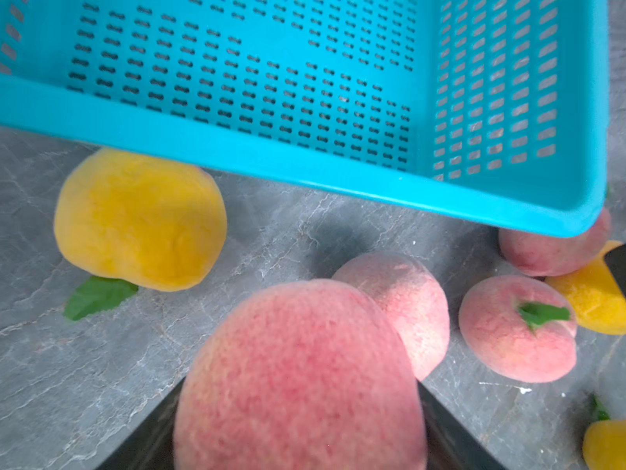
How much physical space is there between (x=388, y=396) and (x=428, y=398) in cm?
2.5

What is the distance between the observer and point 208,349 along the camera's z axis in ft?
0.22

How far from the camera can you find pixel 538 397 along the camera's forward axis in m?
0.28

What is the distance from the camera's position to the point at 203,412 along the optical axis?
5.9 centimetres

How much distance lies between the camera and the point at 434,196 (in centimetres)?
11.3

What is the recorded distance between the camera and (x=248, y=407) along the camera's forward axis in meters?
0.06

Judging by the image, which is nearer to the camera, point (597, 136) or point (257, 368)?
point (257, 368)

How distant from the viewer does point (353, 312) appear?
0.08 metres

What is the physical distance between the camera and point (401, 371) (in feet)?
0.23

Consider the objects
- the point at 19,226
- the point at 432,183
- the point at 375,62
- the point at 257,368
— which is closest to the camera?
the point at 257,368

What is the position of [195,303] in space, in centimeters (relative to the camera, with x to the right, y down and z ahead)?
(-8.0, 4.4, 17.3)

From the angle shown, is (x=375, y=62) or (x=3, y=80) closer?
(x=3, y=80)

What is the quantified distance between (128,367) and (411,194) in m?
0.19

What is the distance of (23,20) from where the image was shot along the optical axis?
0.455 ft

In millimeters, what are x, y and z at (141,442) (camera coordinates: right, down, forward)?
(-42, 47, 61)

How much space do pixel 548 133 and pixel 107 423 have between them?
12.45 inches

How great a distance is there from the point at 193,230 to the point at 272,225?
7.7cm

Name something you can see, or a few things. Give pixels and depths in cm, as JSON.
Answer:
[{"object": "turquoise basket", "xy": [248, 150], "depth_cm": 8.9}, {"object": "yellow peach", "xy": [138, 219], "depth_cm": 10.7}]
